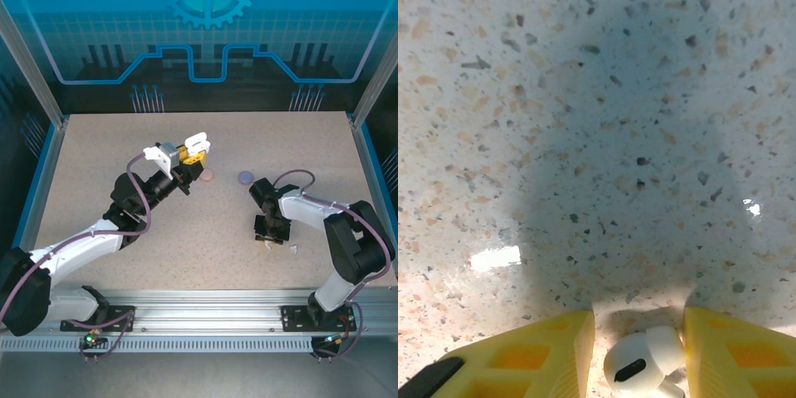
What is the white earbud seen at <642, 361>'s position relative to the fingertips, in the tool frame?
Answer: right by 0.2 centimeters, down by 0.2 centimeters, back by 1.1 centimeters
